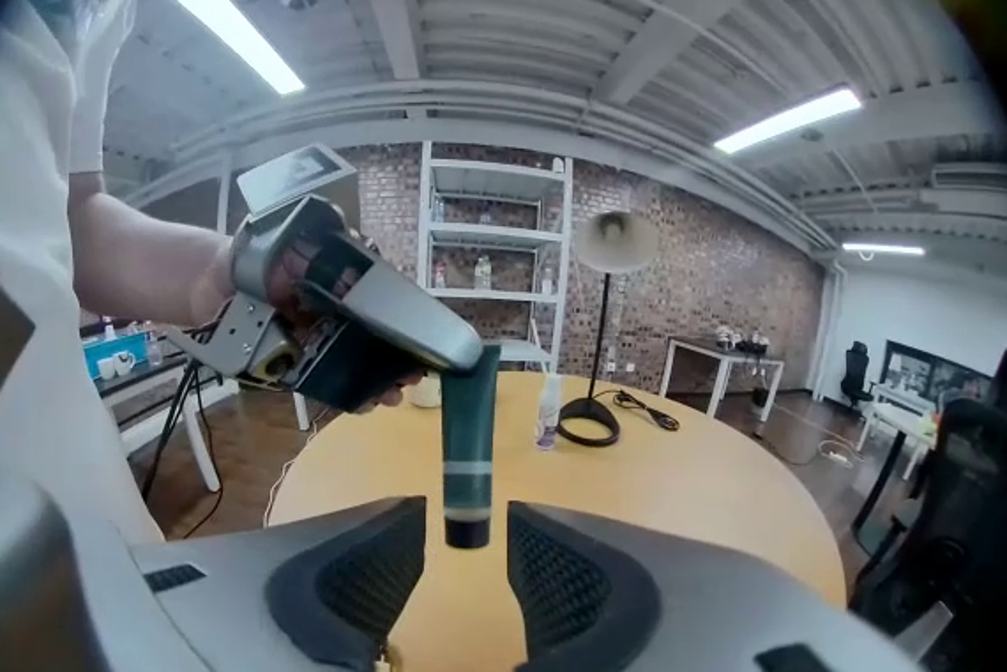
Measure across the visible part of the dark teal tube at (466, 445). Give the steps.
Actual size ≈ 2.5 cm
Endpoints: (442, 444), (491, 447)
Apparent size = √((491 - 442)² + (447 - 444)²) = 49 px
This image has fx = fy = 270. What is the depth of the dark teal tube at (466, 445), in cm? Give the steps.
Distance = focal length × actual size / apparent size = 270 × 2.5 / 49 = 13.8 cm
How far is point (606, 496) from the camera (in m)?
0.356
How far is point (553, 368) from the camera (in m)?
1.918
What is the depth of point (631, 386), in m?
2.646
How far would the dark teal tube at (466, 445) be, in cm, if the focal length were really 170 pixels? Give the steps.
Distance = focal length × actual size / apparent size = 170 × 2.5 / 49 = 8.7 cm
